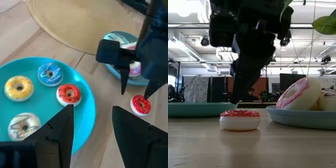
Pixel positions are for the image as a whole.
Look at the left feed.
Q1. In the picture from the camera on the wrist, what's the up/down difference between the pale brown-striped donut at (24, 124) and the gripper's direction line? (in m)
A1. down: 0.091

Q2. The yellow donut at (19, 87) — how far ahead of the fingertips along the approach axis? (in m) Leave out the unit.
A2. 0.164

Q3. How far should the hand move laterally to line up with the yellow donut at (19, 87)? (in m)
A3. left: 0.126

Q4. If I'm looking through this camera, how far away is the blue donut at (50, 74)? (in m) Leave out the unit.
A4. 0.310

